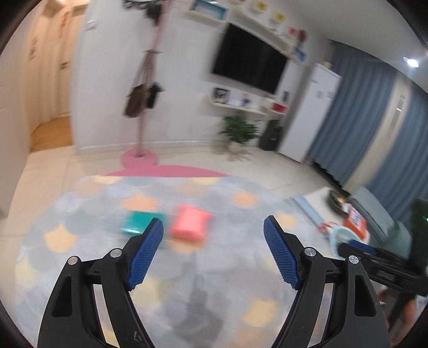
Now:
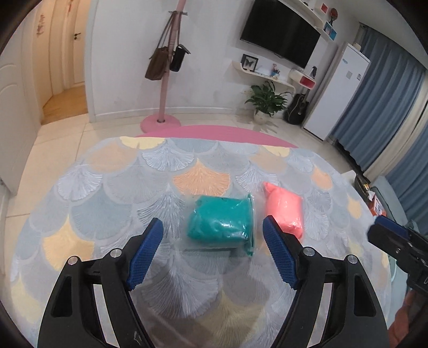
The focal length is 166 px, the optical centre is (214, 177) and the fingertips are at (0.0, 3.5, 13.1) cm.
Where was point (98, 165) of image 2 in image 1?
[84, 194]
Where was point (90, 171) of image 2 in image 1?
[78, 199]
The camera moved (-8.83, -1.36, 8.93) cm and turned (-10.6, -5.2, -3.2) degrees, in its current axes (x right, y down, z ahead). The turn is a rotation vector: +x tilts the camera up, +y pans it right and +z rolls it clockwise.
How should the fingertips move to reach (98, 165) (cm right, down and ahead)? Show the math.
Match in image 1: (84, 194)
Lens distortion: too large to triangulate
Depth by eye ≈ 14.7 cm
Right of the camera ≈ -12.6 cm
Down from the camera ≈ -1.3 cm
Offset = (right, down, depth) - fingertips = (-12.6, -1.3, 14.7) - (0.0, 3.5, 13.1) = (-12.6, -4.8, 1.6) cm
Would the fingertips close on that exact spot? no
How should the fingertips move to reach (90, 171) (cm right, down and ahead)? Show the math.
Match in image 1: (78, 199)
Lens distortion: too large to triangulate
Depth by eye ≈ 14.0 cm
Right of the camera ≈ -13.2 cm
Down from the camera ≈ -0.6 cm
Offset = (right, down, depth) - fingertips = (-13.2, -0.6, 14.0) - (0.0, 3.5, 13.1) = (-13.2, -4.1, 0.9) cm
Would the fingertips close on that exact spot? no
